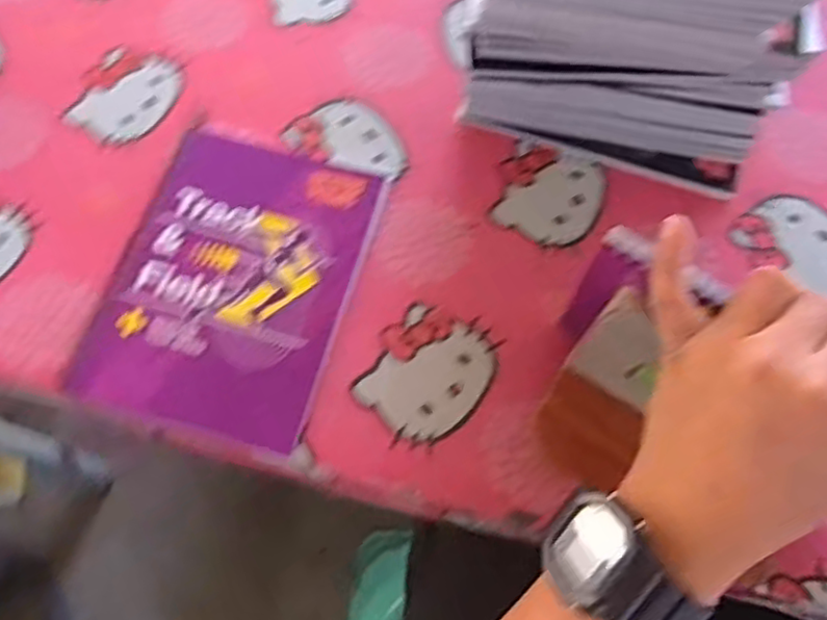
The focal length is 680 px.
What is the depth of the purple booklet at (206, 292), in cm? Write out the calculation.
Edges: (266, 146), (164, 428)
Real span ≈ 19.5 cm
Span in pixels = √((266 − 164)² + (428 − 146)²) = 300 px
Distance from the camera = focal length × real span ÷ span in pixels = 680 × 19.5 ÷ 300 = 44.2 cm
